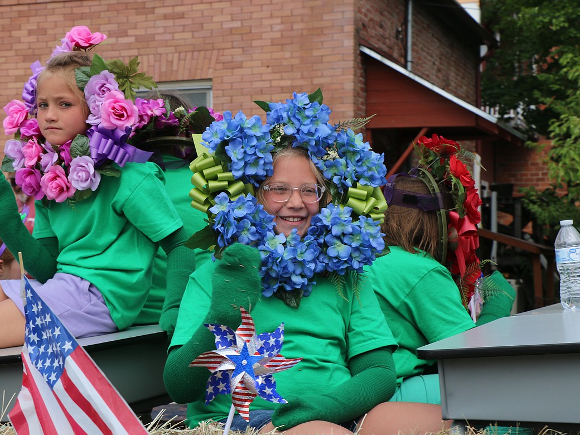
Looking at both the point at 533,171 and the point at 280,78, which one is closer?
the point at 280,78

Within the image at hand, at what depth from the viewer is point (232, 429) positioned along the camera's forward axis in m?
2.30

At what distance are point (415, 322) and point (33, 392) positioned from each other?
1562 mm

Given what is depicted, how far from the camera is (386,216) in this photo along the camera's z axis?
130 inches

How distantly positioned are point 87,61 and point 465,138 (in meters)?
7.15

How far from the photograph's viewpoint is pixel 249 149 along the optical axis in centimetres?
251

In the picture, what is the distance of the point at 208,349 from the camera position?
7.36 ft

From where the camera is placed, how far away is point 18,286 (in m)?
3.32

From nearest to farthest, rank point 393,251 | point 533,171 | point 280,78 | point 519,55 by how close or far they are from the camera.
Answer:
point 393,251
point 280,78
point 519,55
point 533,171

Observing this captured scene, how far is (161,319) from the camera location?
2998mm

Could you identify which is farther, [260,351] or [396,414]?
[396,414]

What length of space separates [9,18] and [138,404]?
24.3ft

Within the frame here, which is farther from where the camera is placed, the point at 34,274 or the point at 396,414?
the point at 34,274

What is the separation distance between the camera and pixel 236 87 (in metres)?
8.66

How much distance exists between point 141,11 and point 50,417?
765 centimetres

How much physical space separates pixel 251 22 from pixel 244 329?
7096 millimetres

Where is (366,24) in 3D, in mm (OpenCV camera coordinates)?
(904, -2273, 8794)

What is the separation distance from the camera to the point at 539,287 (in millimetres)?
10004

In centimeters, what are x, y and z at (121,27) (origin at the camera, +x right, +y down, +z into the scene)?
(-205, -231, 900)

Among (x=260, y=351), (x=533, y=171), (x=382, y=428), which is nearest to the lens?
(x=260, y=351)

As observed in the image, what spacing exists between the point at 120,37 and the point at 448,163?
635cm

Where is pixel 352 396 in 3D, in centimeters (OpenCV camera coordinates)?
(20, 57, 238)

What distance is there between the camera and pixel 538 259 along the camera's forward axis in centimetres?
1033
